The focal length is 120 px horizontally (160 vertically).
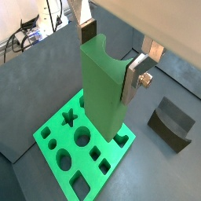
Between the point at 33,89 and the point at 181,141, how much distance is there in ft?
1.588

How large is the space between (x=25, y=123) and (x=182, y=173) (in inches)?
20.09

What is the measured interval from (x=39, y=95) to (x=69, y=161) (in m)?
0.193

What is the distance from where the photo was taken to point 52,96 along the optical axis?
1.447 feet

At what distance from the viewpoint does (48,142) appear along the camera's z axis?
0.370 meters

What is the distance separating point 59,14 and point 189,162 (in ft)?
2.214

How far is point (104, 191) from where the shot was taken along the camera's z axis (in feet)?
1.166

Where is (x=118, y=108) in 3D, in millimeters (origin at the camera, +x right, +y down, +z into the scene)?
(24, 7, 148)

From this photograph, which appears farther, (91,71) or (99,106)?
(99,106)

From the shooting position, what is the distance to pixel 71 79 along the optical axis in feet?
1.559

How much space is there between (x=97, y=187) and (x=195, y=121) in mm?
416

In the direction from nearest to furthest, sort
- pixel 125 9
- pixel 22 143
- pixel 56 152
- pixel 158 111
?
1. pixel 125 9
2. pixel 56 152
3. pixel 22 143
4. pixel 158 111

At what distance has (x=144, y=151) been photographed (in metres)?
0.411

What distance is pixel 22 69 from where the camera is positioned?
1.245 feet

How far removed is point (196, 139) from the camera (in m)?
0.431

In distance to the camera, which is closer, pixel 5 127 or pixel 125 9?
pixel 125 9

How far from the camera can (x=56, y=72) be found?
444 millimetres

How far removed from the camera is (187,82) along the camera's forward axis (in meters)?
0.525

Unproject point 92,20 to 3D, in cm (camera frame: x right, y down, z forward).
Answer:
(-0.6, -6.8, 13.8)

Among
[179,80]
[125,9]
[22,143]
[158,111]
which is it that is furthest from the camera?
[179,80]

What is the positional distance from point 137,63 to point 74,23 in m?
0.431

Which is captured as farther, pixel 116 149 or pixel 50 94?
pixel 50 94

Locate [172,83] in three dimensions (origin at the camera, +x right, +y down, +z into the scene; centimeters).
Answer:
(33.5, -6.0, 55.1)
